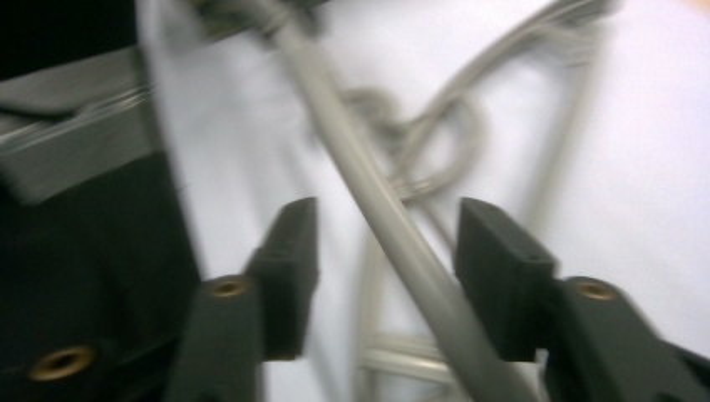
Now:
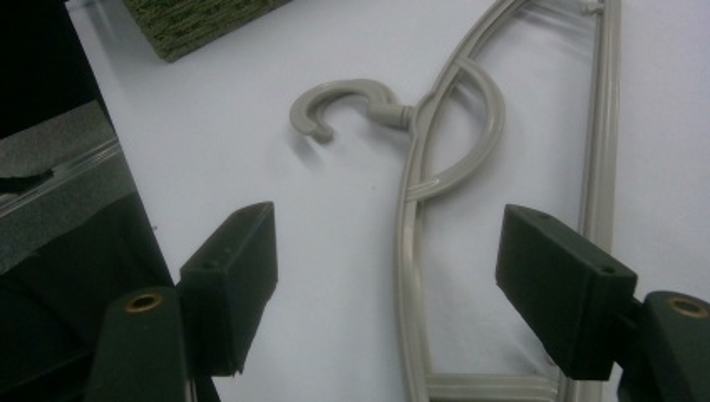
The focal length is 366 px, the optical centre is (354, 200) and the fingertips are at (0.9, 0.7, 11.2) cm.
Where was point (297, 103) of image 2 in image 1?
[314, 106]
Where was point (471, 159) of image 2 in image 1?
[450, 172]
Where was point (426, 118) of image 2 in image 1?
[419, 133]
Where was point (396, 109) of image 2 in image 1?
[395, 123]
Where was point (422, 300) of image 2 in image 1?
[384, 282]
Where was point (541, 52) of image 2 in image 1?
[528, 90]
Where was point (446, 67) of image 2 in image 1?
[444, 93]
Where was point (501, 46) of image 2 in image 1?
[495, 79]
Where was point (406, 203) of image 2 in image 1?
[388, 201]
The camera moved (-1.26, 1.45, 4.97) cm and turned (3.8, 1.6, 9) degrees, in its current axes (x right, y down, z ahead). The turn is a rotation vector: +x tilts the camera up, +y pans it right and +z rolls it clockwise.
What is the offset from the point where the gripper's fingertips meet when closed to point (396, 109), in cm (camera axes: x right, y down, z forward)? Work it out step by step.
Match in image 1: (395, 123)
Lens distortion: small
Without the rotation = (395, 123) rotated by (-3.8, -1.6, -9) degrees = (374, 144)
Disparity in y = 144 − 109 = 35 px
Pixels from centre = 144 − 200 = -56 px
Depth = (focal length × move down − pixels from centre × move ahead) / disparity = (366 × 1.45 − (-56) × 4.97) / 35 = (530.7 − (-278.32)) / 35 = 809.02 / 35 = 23.1 cm
Right of the camera = (x − centre x) × depth / focal length = (396 − 354) × 23.1 / 366 = 2.7 cm
Down from the camera = (y − centre y) × depth / focal length = (109 − 200) × 23.1 / 366 = -5.7 cm
From the fingertips = (right, down, depth) − fingertips = (2.7, -5.7, 23.1) − (0.9, 0.7, 11.2) = (1.8, -6.4, 11.9) cm
Between the fingers? no
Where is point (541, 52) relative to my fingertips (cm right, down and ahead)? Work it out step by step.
Match in image 1: (528, 90)
Lens distortion: small
Without the rotation = (528, 90) rotated by (-3.8, -1.6, -9) degrees = (496, 93)
Disparity in x = 496 − 541 = -45 px
Pixels from centre = 496 − 354 = 142 px
Depth = (focal length × move right − pixels from centre × move ahead) / disparity = (366 × (-1.26) − 142 × 4.97) / (-45) = (-461.16 − 705.74) / (-45) = -1166.9 / (-45) = 25.9 cm
Right of the camera ≈ 13.4 cm
Down from the camera ≈ -10.6 cm
From the fingertips = (right, down, depth) − fingertips = (13.4, -10.6, 25.9) − (0.9, 0.7, 11.2) = (12.5, -11.3, 14.7) cm
Between the fingers? no
